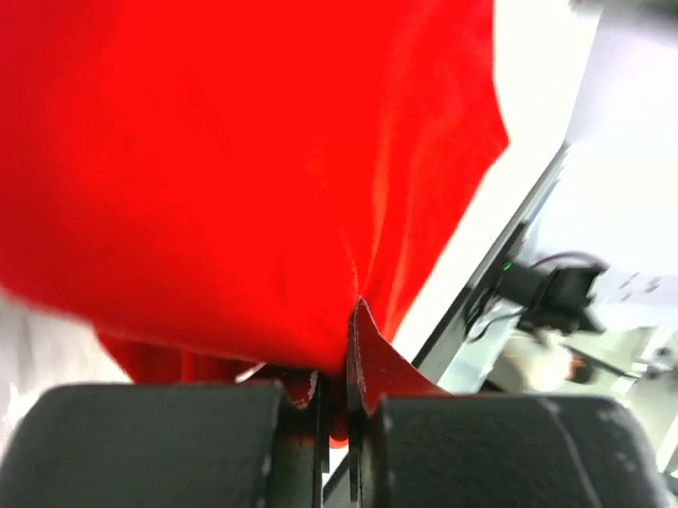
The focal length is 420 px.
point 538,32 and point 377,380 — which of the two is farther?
point 538,32

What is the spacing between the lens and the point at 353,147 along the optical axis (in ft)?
0.571

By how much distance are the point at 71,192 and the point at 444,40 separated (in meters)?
0.196

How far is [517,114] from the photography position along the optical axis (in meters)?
0.406

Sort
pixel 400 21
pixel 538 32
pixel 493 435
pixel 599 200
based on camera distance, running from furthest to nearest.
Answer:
1. pixel 599 200
2. pixel 538 32
3. pixel 400 21
4. pixel 493 435

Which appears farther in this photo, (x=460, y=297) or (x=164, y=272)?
(x=460, y=297)

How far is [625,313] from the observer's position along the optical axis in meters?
0.489

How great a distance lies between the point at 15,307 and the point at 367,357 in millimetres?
92

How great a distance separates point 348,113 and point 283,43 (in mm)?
42

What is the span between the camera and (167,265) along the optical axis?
0.346 ft

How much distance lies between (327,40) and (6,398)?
151mm

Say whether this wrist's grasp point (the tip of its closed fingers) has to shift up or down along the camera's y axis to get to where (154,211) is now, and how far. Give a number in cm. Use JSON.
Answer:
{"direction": "up", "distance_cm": 3.0}

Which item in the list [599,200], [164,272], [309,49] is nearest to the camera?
[164,272]

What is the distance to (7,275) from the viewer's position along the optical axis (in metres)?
0.091

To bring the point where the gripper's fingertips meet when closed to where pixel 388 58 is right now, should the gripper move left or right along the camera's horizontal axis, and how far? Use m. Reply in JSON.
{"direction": "right", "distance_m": 0.021}

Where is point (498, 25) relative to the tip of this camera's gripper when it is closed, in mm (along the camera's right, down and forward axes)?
(108, -178, 135)

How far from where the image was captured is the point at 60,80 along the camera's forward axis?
0.289 ft

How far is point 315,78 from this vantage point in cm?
14.8

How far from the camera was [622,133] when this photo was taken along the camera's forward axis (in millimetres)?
679

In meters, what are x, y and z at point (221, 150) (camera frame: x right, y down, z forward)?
(-0.036, -0.031, 0.121)

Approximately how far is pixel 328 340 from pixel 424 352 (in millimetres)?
407

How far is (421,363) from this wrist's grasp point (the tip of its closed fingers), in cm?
36.4

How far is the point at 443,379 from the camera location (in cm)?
60.8

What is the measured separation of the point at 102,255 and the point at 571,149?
0.822m

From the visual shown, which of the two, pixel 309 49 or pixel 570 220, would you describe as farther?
pixel 570 220

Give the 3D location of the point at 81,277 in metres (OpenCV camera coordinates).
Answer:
(-0.063, 0.005, 0.098)

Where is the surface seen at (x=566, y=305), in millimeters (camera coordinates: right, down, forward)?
(286, 64, 534)
